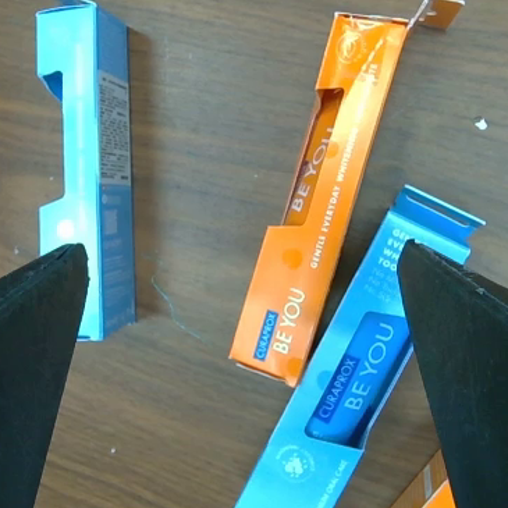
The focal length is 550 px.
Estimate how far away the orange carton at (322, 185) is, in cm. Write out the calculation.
True size ≈ 16.0 cm
Edge pixels: (244, 365), (395, 18)
Apparent size = √((395 - 244)² + (365 - 18)²) = 378 px
Distance from the camera = focal length × true size / apparent size = 550 × 16.0 / 378 = 23.3 cm
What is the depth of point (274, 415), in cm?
27.1
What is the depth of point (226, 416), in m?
0.28
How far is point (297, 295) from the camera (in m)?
0.23
